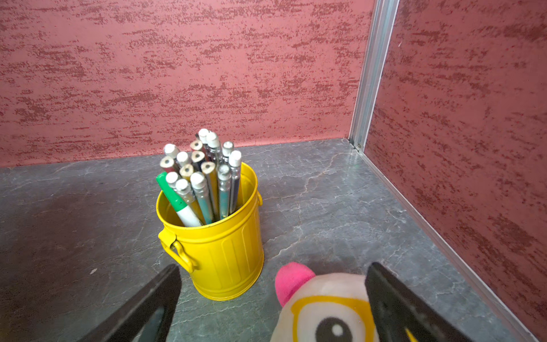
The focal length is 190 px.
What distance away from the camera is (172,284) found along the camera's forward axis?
0.312 ft

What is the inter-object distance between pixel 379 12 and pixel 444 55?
170mm

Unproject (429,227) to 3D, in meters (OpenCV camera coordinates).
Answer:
(0.276, 0.100, 0.332)

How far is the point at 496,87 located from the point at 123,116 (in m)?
0.653

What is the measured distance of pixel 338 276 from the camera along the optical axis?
15.7 cm

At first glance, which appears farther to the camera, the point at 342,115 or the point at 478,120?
the point at 342,115

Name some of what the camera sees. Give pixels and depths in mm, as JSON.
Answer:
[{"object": "plush toy", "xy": [325, 311], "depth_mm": 131}]

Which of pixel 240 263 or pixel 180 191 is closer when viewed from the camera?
pixel 180 191

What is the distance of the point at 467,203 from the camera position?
27.3 centimetres

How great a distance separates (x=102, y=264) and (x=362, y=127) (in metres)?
0.562

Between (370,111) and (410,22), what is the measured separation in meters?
0.176

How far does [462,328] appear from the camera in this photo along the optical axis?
18.4 centimetres

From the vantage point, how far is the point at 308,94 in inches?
18.43

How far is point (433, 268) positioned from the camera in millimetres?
229

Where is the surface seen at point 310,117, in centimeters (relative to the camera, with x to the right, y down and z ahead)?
(10.5, -11.7, 50.2)

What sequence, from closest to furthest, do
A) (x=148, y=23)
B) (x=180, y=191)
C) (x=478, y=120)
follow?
1. (x=180, y=191)
2. (x=478, y=120)
3. (x=148, y=23)

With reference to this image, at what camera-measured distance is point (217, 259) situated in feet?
0.568

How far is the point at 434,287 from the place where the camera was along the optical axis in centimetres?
21.3
